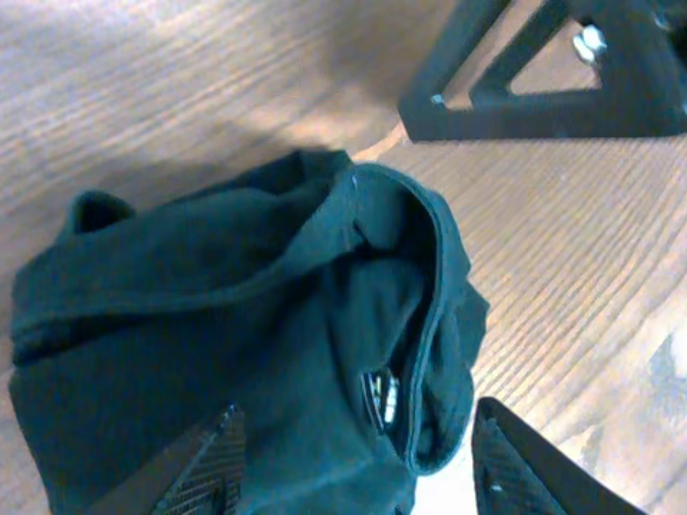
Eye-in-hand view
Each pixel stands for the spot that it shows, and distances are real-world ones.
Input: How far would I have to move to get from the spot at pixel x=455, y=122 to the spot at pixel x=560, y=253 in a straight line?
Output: Approximately 168 mm.
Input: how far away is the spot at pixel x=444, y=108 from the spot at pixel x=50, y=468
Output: Approximately 170 mm.
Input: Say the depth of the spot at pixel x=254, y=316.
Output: Approximately 174 mm.
